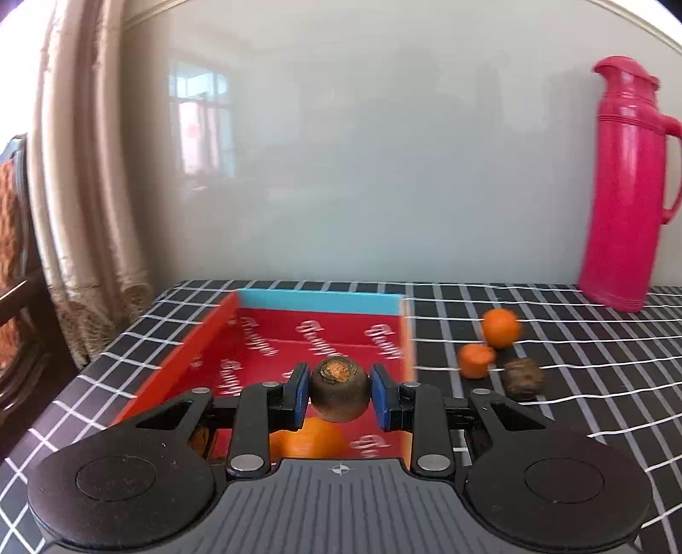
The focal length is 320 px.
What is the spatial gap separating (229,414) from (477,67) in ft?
1.636

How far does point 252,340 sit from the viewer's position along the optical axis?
0.323 meters

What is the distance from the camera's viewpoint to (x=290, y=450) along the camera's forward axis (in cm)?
17.1

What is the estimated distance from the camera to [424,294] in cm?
41.5

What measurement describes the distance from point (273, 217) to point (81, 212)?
343 millimetres

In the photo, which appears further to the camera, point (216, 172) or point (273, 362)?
point (216, 172)

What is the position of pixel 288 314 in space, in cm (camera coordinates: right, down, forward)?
(-5.1, 2.0, 31.1)

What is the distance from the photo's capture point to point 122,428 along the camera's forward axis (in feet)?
0.205

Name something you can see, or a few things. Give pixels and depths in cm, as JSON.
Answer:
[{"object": "orange stub", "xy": [476, 360], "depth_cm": 25.2}, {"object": "dark brown round fruit", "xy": [340, 391], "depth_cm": 12.4}, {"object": "curtain", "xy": [77, 192], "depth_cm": 37.2}, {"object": "brown lumpy fruit", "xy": [522, 382], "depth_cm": 21.8}, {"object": "tangerine", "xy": [501, 327], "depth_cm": 27.7}, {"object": "orange fruit", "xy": [311, 439], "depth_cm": 17.0}]

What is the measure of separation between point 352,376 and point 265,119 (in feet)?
1.417

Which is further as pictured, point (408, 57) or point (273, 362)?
point (408, 57)

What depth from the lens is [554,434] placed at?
6.1 centimetres

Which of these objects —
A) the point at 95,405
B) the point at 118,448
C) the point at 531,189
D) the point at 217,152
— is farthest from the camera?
the point at 217,152

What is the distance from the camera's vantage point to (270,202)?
0.473m

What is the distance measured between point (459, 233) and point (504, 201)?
88 mm

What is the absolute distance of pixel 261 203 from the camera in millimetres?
475

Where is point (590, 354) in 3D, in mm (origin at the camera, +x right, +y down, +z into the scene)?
(271, 66, 263)

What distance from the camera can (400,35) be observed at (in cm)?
33.9
